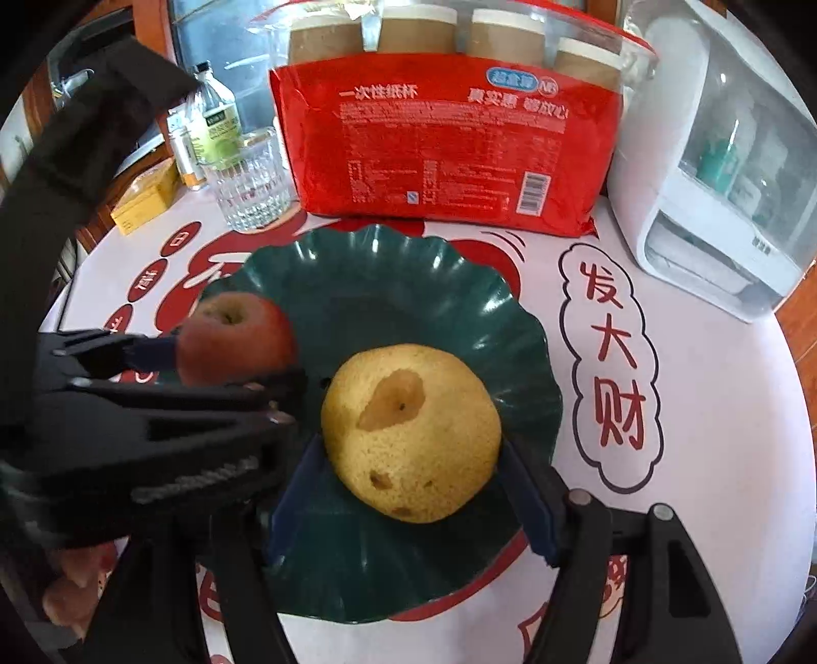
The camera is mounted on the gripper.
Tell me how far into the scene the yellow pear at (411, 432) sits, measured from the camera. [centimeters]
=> 9.0 centimeters from the camera.
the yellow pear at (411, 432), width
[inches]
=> My estimate is 2.3 inches.
